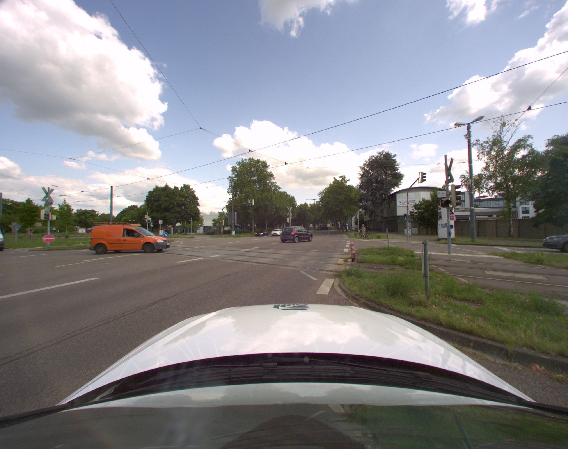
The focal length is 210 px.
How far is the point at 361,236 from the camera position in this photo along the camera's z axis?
25.9 meters

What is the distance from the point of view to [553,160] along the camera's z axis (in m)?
19.2

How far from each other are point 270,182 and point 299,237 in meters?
32.6

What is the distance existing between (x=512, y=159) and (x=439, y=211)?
29.7ft

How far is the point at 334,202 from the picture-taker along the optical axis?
47.0m

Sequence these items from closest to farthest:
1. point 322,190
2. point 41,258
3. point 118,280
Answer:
1. point 118,280
2. point 41,258
3. point 322,190

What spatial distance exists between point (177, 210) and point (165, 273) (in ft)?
156

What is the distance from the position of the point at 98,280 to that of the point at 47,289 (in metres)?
0.98

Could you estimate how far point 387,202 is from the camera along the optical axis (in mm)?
52650

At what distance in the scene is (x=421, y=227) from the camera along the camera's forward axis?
38722 mm

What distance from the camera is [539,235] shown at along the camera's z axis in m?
23.9

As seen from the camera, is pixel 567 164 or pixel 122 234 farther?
pixel 567 164

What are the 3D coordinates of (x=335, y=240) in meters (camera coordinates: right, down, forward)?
(5.30, 1.93, 23.78)

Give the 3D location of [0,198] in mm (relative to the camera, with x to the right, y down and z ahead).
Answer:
(-85942, -7153, 63603)

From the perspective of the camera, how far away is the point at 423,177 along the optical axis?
56.5 ft

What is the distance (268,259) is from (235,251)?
4.44 metres

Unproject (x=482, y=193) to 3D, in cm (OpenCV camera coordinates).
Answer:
(2186, -330, 2392)

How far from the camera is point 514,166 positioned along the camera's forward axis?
2367 cm

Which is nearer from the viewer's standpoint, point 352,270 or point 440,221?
point 352,270

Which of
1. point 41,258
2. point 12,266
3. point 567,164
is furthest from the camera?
point 567,164

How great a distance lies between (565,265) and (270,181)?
47.4 m

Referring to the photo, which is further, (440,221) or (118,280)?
(440,221)

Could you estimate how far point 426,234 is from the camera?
34151 millimetres
